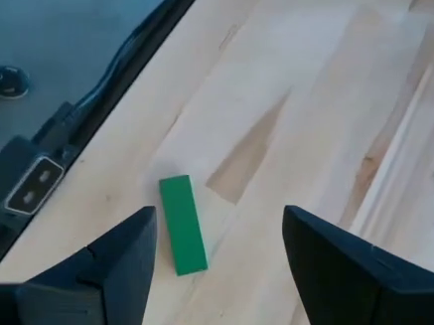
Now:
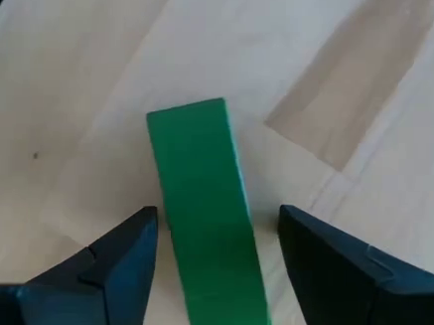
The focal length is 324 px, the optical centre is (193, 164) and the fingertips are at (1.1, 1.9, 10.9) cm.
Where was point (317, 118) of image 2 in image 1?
[225, 183]
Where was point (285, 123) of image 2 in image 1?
[213, 184]
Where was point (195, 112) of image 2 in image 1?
[178, 180]
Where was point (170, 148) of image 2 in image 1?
[169, 194]
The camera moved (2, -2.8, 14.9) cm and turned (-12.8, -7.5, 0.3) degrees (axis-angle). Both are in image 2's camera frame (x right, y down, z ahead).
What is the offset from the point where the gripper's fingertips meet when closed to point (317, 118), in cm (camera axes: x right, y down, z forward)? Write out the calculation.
Match in image 1: (225, 183)
Lens distortion: small
Corrected for the turn = (225, 183) rotated by (12.8, 7.5, -0.3) degrees = (269, 109)
Parallax in x = 269 − 317 = -48 px
Pixels from centre = 269 − 193 = 76 px
Depth = (focal length × move right − pixels from centre × move ahead) / parallax = (324 × 2 − 76 × 14.9) / (-48) = (648 − 1132.4) / (-48) = -484.4 / (-48) = 10.1 cm
Right of the camera = (x − centre x) × depth / focal length = (317 − 193) × 10.1 / 324 = 3.9 cm
Down from the camera = (y − centre y) × depth / focal length = (118 − 164) × 10.1 / 324 = -1.4 cm
Offset = (right, down, depth) − fingertips = (3.9, -1.4, 10.1) − (1.1, 1.9, 10.9) = (2.8, -3.3, -0.8) cm
Is that point where the fingertips would close? no
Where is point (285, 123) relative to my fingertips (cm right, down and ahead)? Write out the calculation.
Match in image 1: (213, 184)
Lens distortion: small
Corrected for the turn = (213, 184) rotated by (12.8, 7.5, -0.3) degrees = (257, 111)
Parallax in x = 257 − 285 = -28 px
Pixels from centre = 257 − 193 = 64 px
Depth = (focal length × move right − pixels from centre × move ahead) / parallax = (324 × 2 − 64 × 14.9) / (-28) = (648 − 953.6) / (-28) = -305.6 / (-28) = 10.9 cm
Right of the camera = (x − centre x) × depth / focal length = (285 − 193) × 10.9 / 324 = 3.1 cm
Down from the camera = (y − centre y) × depth / focal length = (123 − 164) × 10.9 / 324 = -1.4 cm
Offset = (right, down, depth) − fingertips = (3.1, -1.4, 10.9) − (1.1, 1.9, 10.9) = (2.0, -3.3, 0.0) cm
Is that point where the fingertips would close? no
